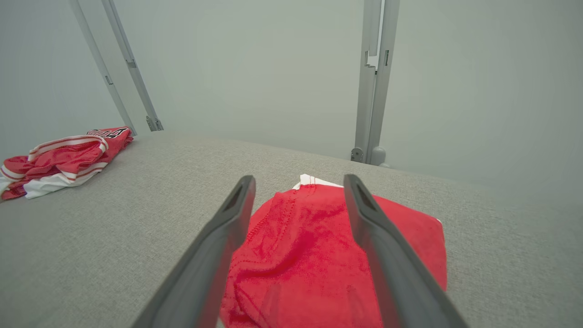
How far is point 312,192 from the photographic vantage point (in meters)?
0.197

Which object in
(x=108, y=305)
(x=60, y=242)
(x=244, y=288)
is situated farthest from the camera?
(x=60, y=242)

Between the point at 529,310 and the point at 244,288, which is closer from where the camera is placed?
the point at 244,288

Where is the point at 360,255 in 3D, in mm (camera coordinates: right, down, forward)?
(50, 66, 160)

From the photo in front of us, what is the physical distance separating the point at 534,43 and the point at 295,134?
0.596 m

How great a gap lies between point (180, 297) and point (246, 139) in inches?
33.60

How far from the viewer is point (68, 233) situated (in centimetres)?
28.4

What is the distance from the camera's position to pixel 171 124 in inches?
42.27

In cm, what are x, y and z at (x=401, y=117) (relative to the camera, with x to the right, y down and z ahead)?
(29.2, -12.1, 59.2)

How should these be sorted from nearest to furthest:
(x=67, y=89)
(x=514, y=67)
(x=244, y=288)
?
(x=244, y=288), (x=514, y=67), (x=67, y=89)

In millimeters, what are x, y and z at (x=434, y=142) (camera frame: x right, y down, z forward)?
(375, -55, 579)

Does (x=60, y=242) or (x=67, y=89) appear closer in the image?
(x=60, y=242)

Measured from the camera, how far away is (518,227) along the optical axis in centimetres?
23.8

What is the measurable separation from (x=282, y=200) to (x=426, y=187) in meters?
0.238

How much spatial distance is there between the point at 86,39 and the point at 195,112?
473 millimetres

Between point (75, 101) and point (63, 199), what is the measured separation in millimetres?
717

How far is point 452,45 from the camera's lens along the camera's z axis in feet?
1.523

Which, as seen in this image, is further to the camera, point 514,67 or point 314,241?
point 514,67

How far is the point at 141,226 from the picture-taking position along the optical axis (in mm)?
280

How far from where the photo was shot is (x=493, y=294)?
179 mm

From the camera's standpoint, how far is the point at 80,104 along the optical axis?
838 millimetres

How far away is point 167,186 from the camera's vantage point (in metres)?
0.348

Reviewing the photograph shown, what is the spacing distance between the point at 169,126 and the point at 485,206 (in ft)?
3.921
